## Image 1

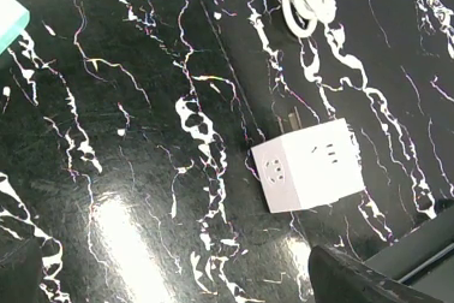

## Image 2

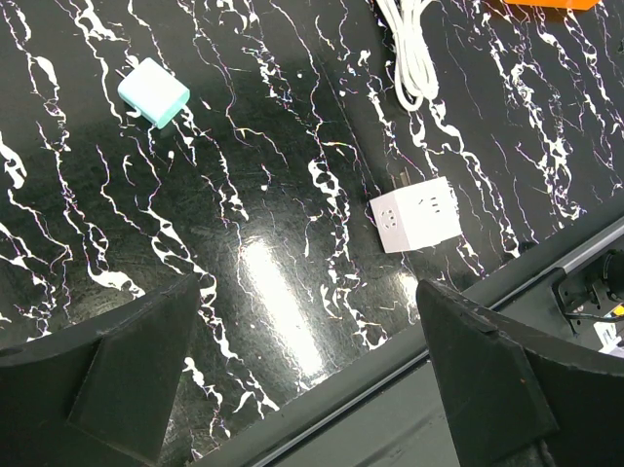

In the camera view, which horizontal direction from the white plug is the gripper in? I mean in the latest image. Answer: left
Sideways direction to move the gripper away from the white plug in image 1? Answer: left
